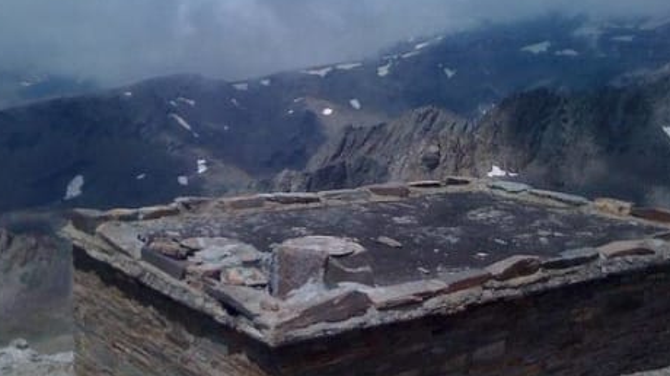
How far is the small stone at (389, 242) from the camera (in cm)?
956.6
